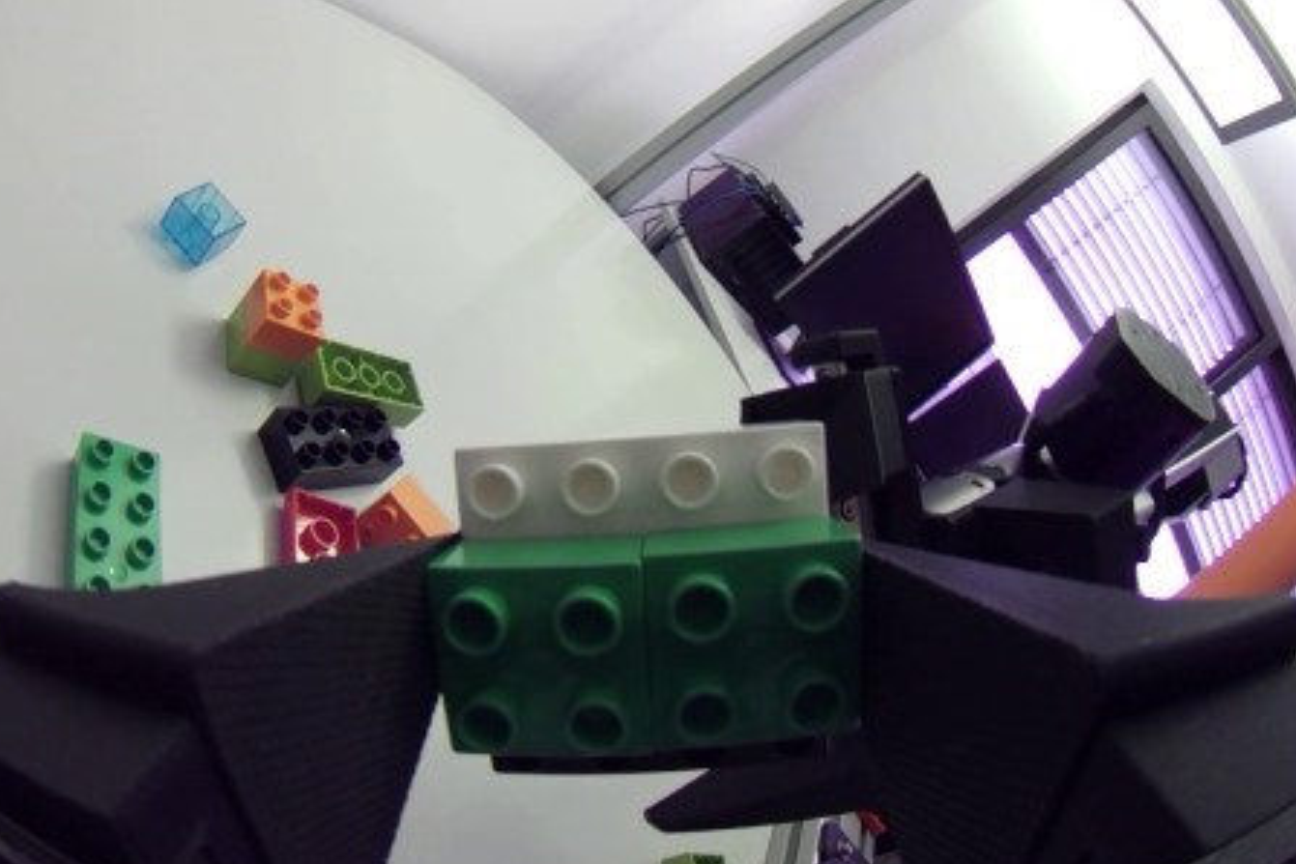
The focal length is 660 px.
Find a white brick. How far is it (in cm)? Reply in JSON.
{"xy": [650, 479], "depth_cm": 11.2}
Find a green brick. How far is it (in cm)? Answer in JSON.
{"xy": [662, 627], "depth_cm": 9.7}
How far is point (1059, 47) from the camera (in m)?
1.869
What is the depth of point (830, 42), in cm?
97.3
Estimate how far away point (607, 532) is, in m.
0.111
